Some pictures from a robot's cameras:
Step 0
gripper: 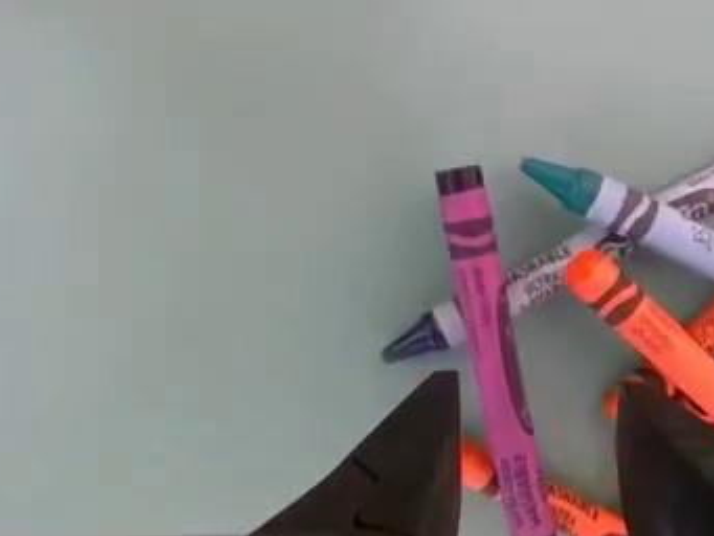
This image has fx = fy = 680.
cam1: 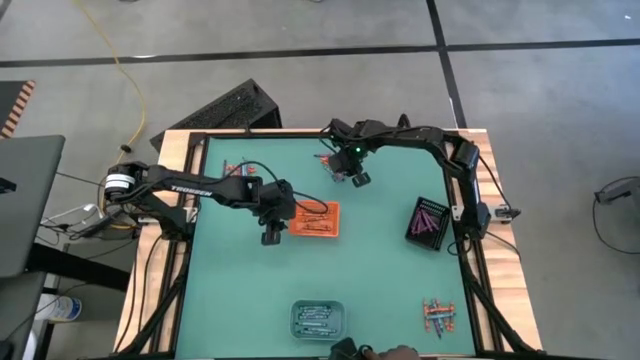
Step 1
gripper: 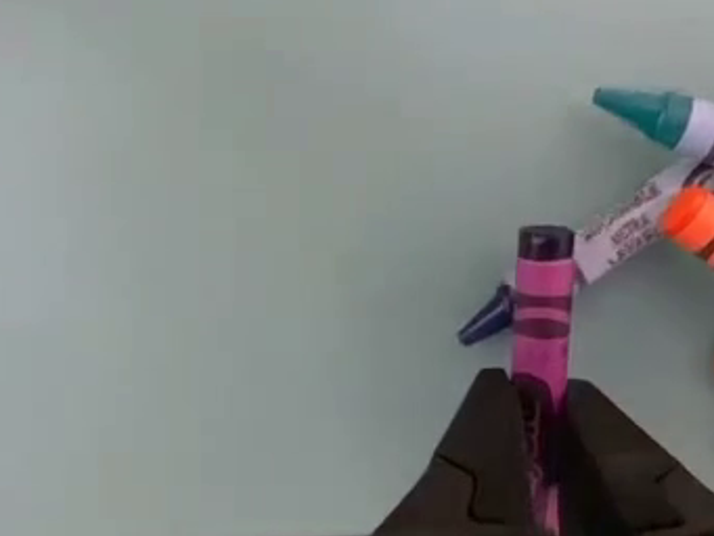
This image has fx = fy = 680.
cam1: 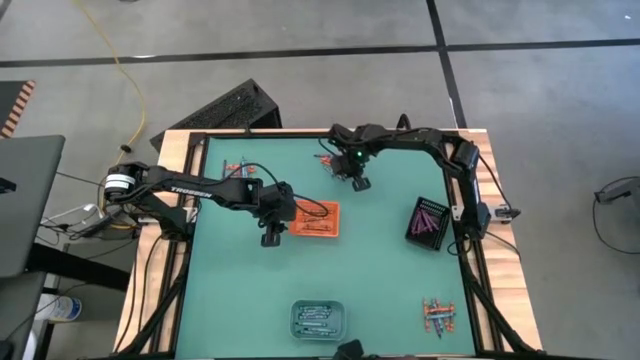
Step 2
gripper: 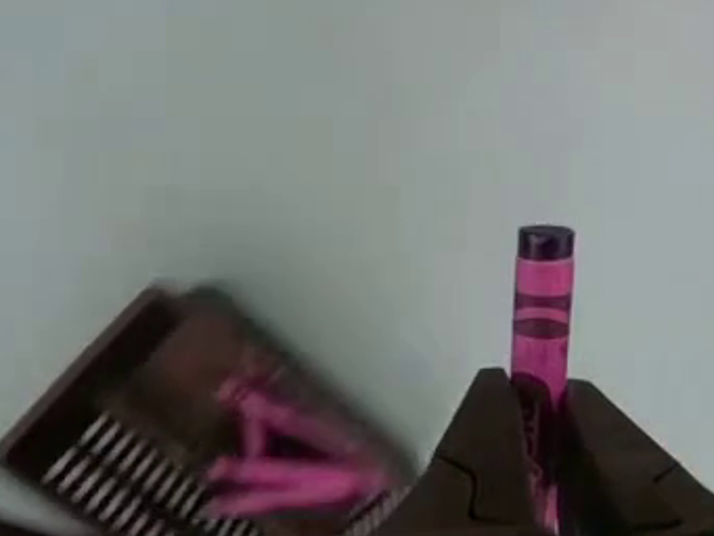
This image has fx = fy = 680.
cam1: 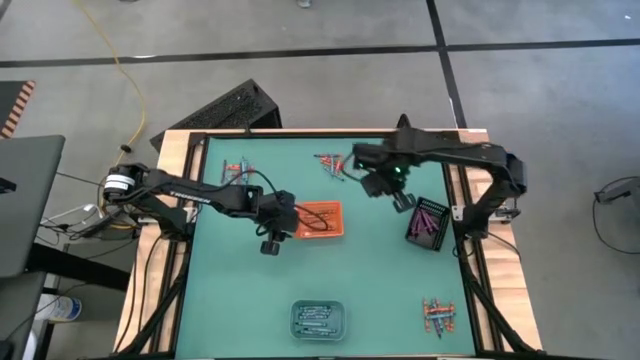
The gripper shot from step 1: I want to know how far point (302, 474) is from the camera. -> The depth is 12.9 cm.
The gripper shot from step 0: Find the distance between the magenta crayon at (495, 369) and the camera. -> Estimated at 12.2 cm.
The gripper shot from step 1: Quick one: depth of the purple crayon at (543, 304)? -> Looks like 9.8 cm.
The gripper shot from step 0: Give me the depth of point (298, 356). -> 14.2 cm, roughly.
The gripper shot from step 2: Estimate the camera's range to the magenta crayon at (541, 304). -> Somewhere near 9.8 cm.
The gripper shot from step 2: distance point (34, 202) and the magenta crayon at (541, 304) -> I get 27.5 cm.
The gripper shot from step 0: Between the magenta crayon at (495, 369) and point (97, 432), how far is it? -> My estimate is 8.1 cm.
